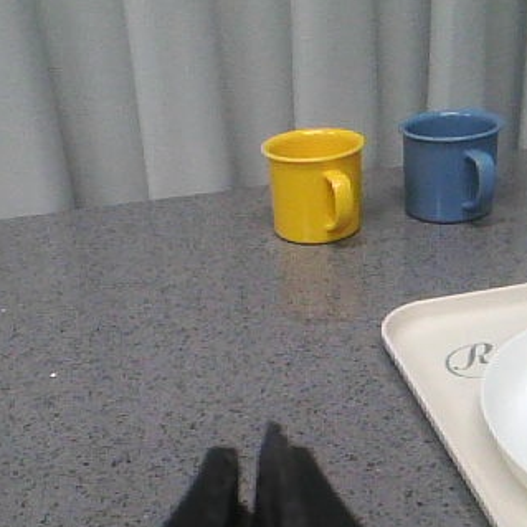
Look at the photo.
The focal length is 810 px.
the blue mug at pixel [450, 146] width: 70 millimetres.
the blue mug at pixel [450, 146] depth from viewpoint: 586 millimetres.
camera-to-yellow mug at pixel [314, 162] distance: 571 millimetres.
